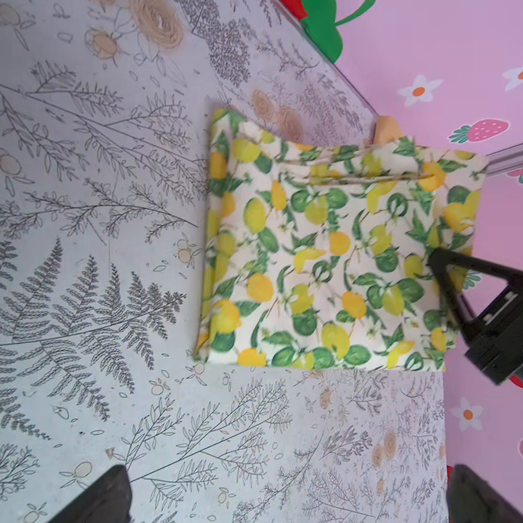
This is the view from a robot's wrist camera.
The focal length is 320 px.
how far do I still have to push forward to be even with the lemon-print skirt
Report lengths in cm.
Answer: 22.5 centimeters
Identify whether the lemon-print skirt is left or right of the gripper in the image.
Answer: right
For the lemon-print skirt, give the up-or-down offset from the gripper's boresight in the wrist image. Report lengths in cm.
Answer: 1.0 centimeters up
